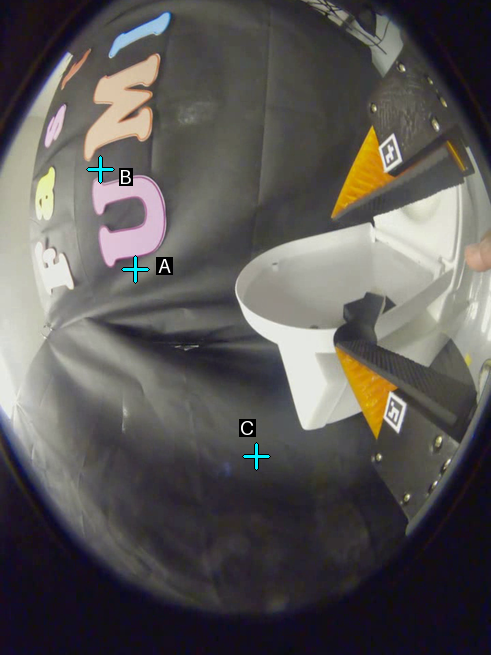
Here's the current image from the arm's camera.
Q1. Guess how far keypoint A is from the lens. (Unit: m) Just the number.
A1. 0.754

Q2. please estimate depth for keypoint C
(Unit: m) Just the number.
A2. 0.473

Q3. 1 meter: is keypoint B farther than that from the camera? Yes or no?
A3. no

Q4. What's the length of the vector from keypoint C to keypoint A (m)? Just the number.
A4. 0.783

